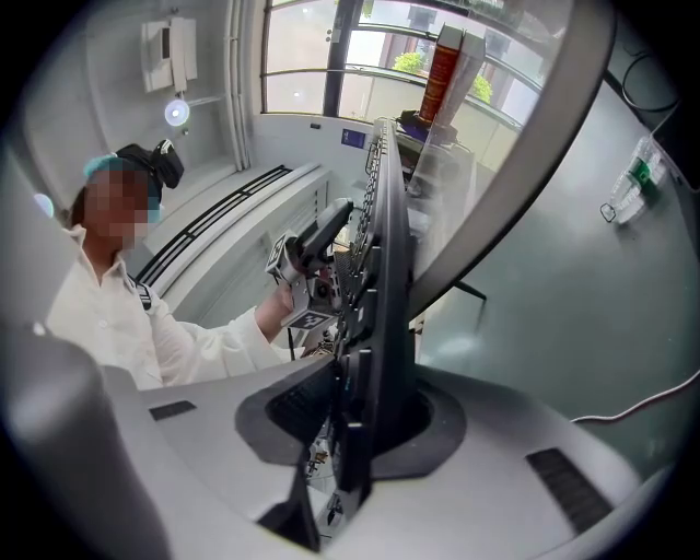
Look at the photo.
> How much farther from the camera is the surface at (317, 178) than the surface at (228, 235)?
112 cm
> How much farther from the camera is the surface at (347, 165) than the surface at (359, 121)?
63 cm
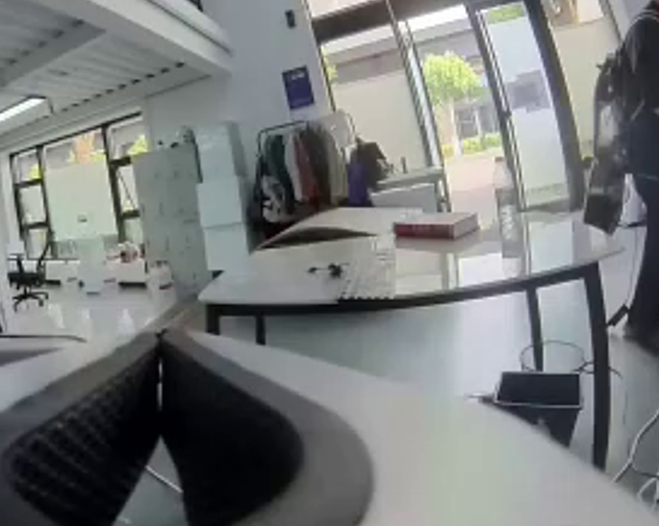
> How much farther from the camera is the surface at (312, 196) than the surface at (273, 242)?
54 cm
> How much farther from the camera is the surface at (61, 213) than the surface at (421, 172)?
85 cm
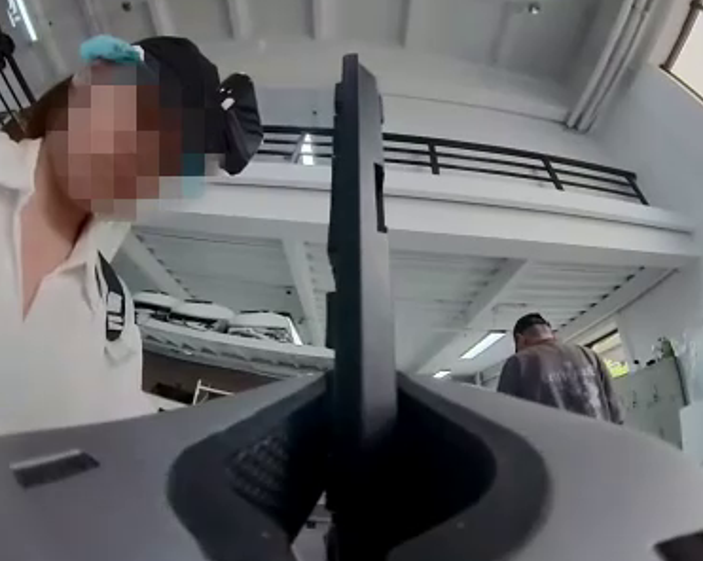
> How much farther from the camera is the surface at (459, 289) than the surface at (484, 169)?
62 cm
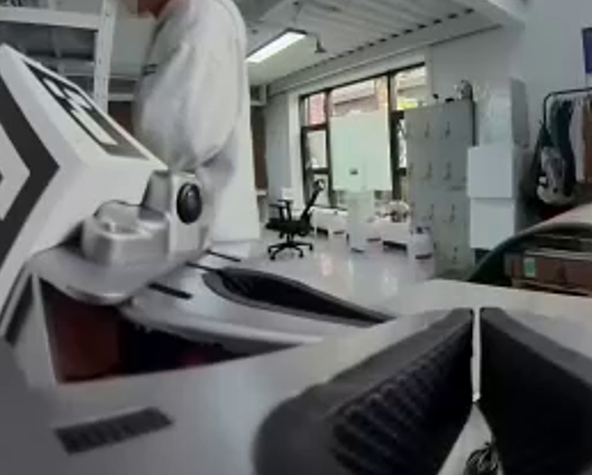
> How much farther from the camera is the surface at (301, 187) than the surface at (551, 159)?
390 cm
